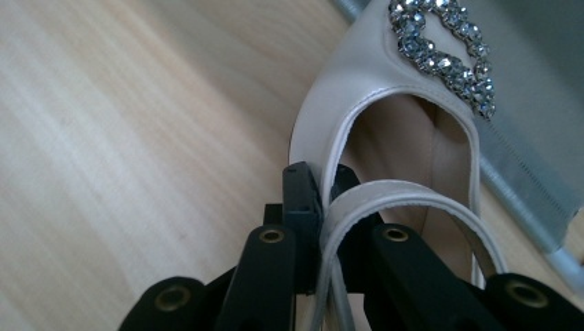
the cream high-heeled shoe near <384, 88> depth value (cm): 10
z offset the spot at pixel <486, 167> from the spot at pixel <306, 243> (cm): 10
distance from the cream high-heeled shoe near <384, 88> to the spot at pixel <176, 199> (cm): 11
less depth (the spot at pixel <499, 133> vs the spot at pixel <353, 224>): spot at pixel <353, 224>
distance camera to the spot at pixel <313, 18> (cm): 17
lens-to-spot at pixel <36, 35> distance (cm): 15
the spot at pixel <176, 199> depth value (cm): 15
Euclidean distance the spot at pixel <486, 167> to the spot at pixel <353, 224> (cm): 14
